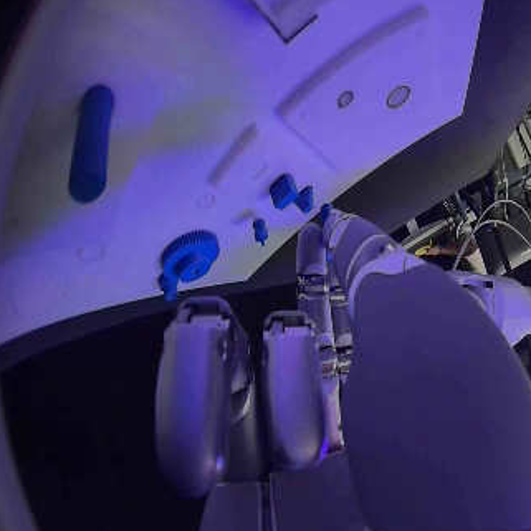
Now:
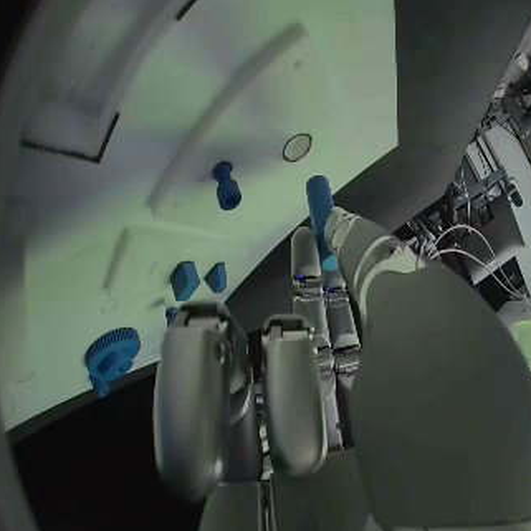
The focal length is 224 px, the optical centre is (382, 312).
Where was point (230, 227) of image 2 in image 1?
[332, 153]
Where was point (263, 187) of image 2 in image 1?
[367, 123]
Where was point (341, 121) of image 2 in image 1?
[430, 84]
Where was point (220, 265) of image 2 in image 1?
[310, 188]
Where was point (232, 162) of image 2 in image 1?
[354, 94]
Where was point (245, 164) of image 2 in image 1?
[361, 99]
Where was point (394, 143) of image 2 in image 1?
[460, 111]
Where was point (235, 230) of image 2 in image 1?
[334, 158]
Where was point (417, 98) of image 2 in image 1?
[483, 77]
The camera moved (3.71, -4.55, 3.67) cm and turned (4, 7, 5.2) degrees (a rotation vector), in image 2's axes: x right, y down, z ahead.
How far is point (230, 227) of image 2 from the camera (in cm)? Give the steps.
In image 1: (332, 153)
Lens distortion: too large to triangulate
Depth ≈ 14.5 cm
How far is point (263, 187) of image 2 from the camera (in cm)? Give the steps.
In image 1: (367, 123)
Lens distortion: too large to triangulate
Depth ≈ 13.6 cm
